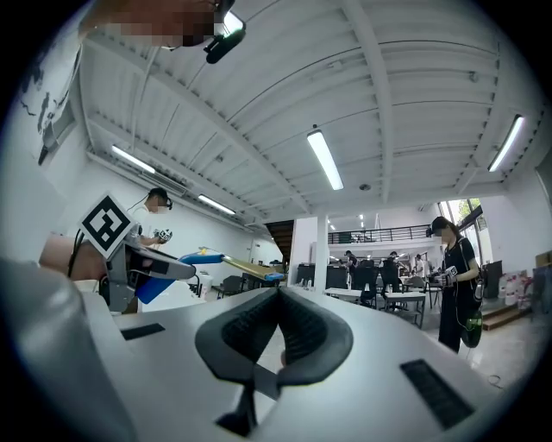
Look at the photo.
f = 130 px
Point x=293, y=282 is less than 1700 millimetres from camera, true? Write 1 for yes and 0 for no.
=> 0
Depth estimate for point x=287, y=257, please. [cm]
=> 594 centimetres
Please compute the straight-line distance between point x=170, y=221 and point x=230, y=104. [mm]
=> 4198 millimetres
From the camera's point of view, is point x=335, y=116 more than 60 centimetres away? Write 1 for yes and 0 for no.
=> 1
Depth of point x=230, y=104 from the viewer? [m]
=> 1.41 metres
